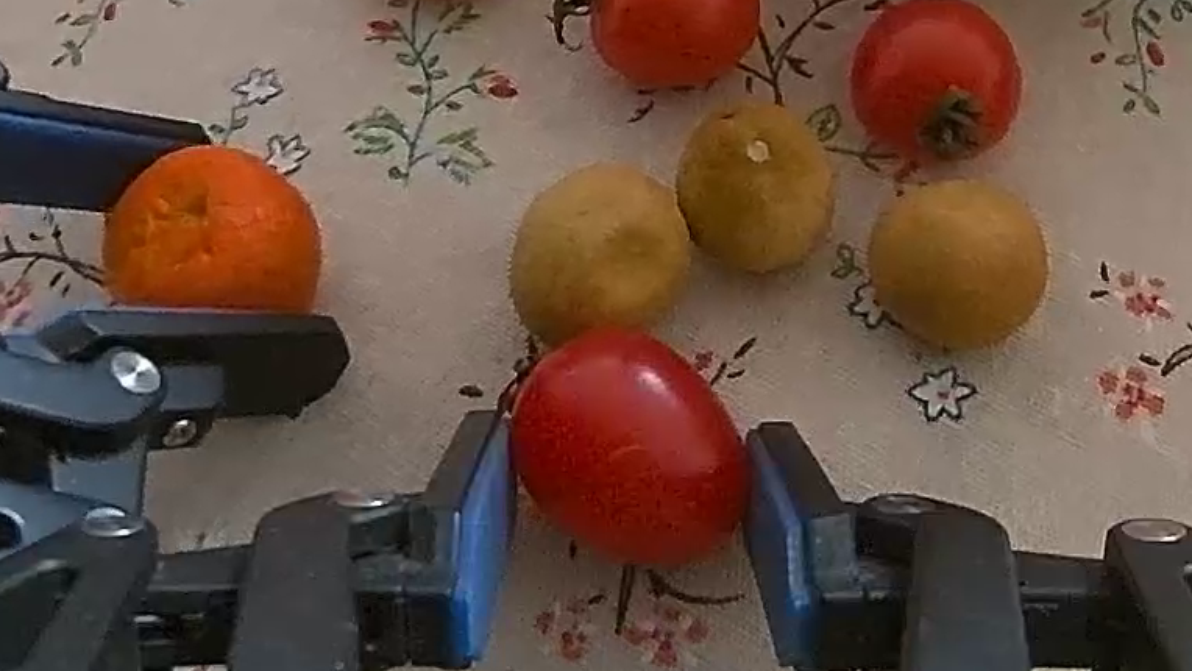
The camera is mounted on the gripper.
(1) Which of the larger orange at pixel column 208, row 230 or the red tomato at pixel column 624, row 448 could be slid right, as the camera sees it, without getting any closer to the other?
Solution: the red tomato
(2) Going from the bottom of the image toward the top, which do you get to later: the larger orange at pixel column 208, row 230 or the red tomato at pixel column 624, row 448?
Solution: the larger orange
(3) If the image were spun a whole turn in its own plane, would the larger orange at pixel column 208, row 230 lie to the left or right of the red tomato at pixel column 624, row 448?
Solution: left
